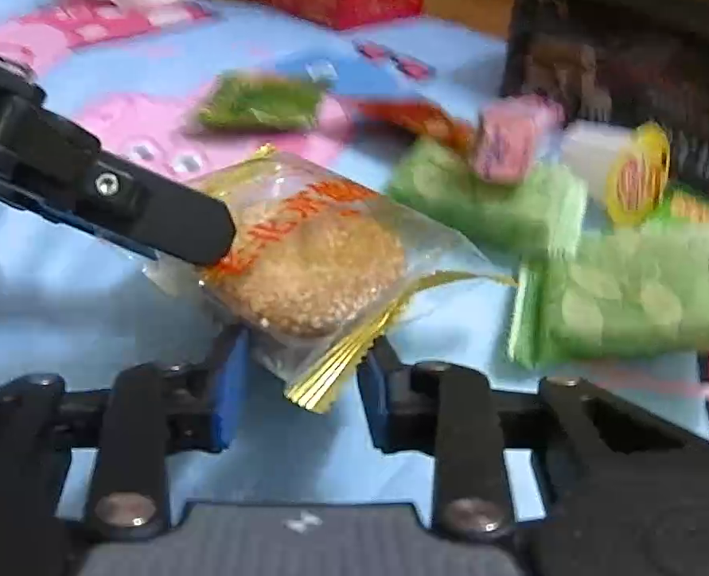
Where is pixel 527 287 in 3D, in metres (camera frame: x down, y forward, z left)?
(0.001, 0.202, -0.060)

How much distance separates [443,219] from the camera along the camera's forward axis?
0.224m

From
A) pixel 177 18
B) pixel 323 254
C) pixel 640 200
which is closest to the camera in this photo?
pixel 323 254

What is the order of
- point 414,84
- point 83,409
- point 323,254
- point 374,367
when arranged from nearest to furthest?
1. point 83,409
2. point 374,367
3. point 323,254
4. point 414,84

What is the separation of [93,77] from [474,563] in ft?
1.265

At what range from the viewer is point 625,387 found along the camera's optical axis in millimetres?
184

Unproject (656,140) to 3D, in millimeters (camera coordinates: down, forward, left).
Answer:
(-60, 233, -136)

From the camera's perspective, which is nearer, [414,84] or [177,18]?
[414,84]

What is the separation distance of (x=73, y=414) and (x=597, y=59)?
0.303 m

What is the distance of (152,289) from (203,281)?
2.68 inches

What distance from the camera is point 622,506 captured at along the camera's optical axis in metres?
0.057

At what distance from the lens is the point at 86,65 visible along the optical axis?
1.199ft

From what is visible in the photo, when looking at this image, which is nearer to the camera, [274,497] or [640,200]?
[274,497]

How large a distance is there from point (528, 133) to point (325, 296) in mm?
114

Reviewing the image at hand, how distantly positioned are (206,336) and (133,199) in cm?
7.7

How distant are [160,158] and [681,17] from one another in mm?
277

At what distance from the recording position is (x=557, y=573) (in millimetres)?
50

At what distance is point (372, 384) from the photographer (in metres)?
0.115

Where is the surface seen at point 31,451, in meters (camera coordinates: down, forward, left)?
(0.023, 0.066, 0.041)

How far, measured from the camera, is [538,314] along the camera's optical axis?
0.192 m

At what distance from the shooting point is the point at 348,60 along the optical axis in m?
0.381

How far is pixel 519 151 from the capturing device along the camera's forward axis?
0.686 ft

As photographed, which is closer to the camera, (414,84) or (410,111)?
(410,111)
